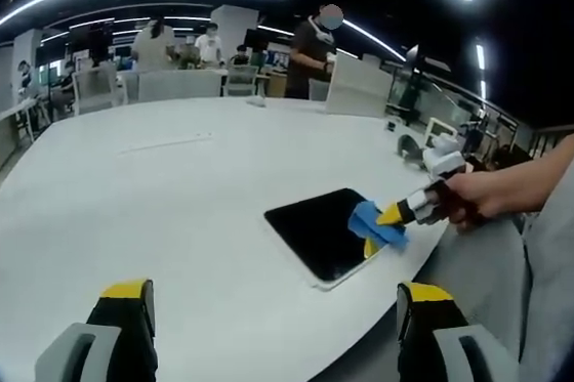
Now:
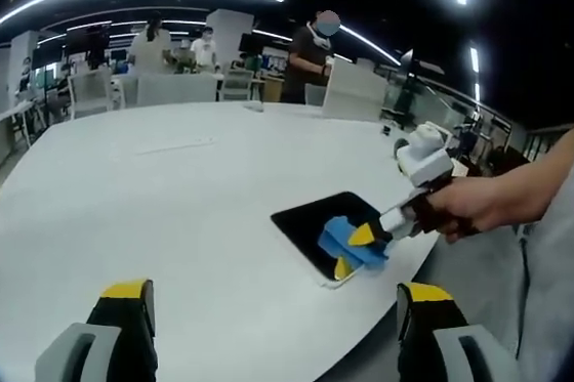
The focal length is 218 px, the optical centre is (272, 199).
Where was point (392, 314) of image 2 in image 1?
[390, 315]
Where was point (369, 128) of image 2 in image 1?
[373, 124]
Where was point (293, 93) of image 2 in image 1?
[296, 89]
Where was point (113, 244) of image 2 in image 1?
[107, 240]
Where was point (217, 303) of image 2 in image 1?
[205, 302]
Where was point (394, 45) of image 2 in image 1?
[399, 41]
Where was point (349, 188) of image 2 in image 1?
[348, 185]
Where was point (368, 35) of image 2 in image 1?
[374, 31]
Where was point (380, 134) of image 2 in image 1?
[385, 130]
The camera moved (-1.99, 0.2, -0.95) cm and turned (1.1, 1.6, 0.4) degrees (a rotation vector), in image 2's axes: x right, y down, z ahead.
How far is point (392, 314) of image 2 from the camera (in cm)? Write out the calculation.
Same point in image 1: (390, 315)
Lens distortion: too large to triangulate
Depth ≈ 24.1 cm
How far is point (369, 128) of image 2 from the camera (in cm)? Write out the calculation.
Same point in image 1: (373, 124)
Lens distortion: too large to triangulate
Depth ≈ 128.4 cm
